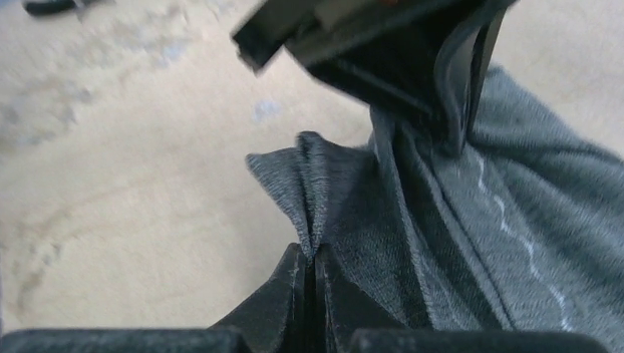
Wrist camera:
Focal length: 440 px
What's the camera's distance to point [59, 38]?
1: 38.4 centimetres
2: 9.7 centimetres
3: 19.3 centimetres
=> 1: 38.4 centimetres
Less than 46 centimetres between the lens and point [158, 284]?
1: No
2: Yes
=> 2: Yes
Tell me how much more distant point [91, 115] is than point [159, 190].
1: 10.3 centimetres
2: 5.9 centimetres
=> 2: 5.9 centimetres
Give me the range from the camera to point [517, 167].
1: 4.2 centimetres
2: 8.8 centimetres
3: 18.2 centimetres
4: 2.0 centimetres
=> 3: 18.2 centimetres
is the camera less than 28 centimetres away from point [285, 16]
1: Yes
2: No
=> 1: Yes
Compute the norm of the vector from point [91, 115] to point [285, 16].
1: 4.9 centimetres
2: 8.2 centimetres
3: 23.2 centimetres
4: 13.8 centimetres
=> 3: 23.2 centimetres
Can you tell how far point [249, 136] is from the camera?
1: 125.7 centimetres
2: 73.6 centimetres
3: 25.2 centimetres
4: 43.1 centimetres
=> 3: 25.2 centimetres
